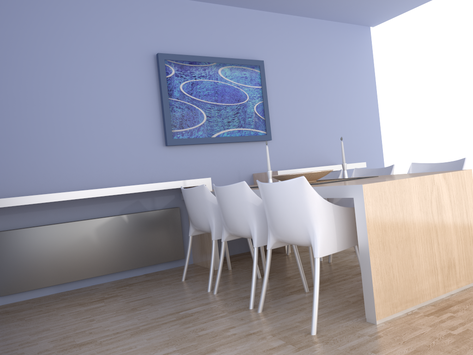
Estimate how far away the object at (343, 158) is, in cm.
337.8
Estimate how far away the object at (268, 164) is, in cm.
298.6
